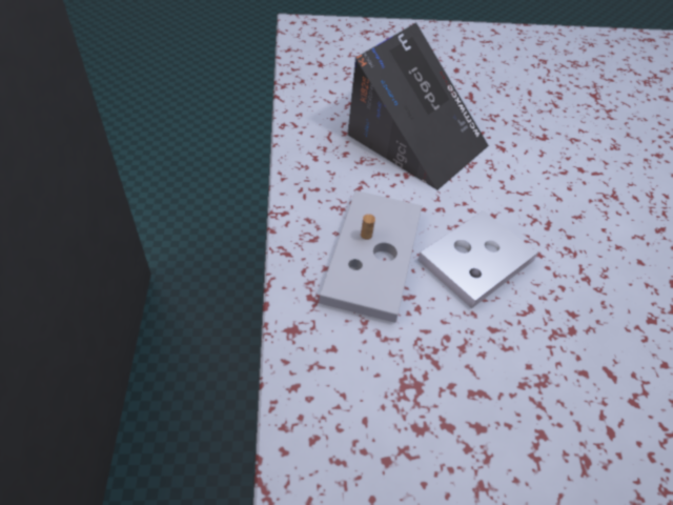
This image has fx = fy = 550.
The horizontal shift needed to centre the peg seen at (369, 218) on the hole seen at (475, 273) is 0.108 metres.
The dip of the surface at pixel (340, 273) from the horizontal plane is 0 deg.
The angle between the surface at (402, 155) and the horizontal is 90 deg.
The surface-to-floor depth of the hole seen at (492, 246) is 0.007 metres.
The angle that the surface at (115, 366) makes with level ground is 90 deg.
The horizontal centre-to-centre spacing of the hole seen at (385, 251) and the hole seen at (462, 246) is 0.076 metres.
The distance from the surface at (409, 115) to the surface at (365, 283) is 0.208 metres.
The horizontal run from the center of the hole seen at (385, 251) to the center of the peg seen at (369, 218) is 0.026 metres.
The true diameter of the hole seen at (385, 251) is 0.023 metres.
